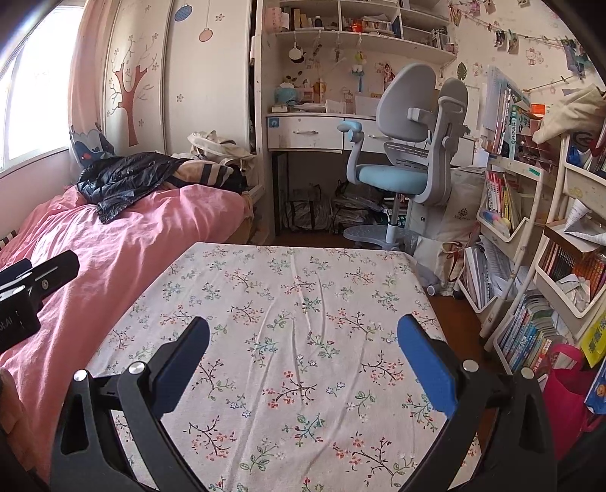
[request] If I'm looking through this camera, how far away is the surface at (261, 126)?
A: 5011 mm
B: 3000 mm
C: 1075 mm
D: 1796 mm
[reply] C: 1075 mm
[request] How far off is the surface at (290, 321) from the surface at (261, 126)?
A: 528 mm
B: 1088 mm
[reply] B: 1088 mm
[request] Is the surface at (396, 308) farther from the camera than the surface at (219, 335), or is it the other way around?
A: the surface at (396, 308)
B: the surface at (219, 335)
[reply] A: the surface at (396, 308)
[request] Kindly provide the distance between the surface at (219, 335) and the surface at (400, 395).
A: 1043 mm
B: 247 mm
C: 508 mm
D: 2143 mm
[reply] B: 247 mm
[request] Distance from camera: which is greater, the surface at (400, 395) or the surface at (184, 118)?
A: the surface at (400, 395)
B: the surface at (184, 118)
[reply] B: the surface at (184, 118)
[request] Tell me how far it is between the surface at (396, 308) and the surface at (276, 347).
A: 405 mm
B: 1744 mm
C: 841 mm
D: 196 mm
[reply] D: 196 mm
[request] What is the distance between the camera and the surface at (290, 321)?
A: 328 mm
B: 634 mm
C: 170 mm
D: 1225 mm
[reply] A: 328 mm
